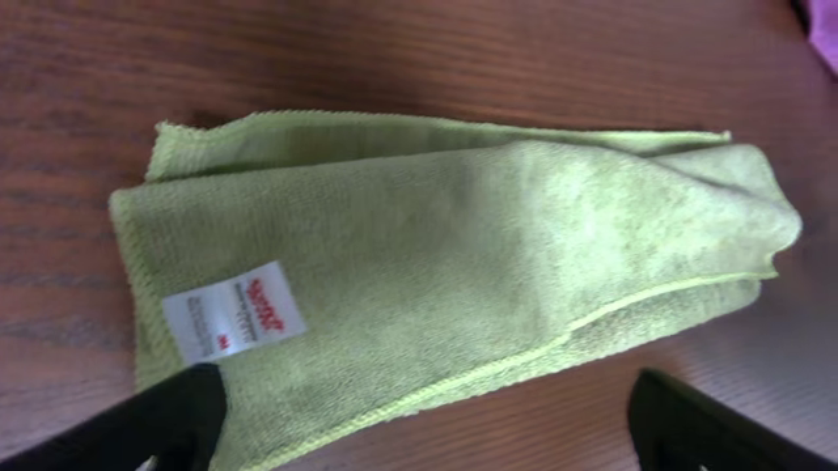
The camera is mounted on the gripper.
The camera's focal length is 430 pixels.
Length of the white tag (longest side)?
0.032m.
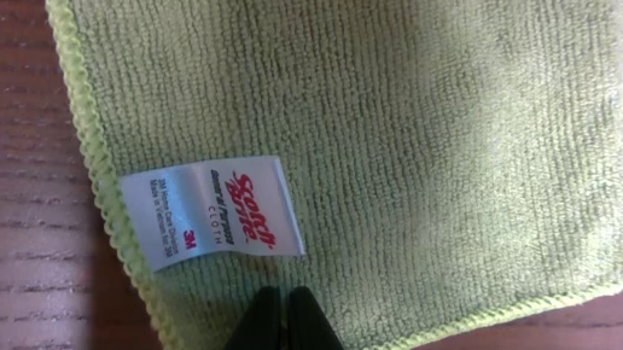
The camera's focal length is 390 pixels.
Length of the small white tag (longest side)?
0.037m.
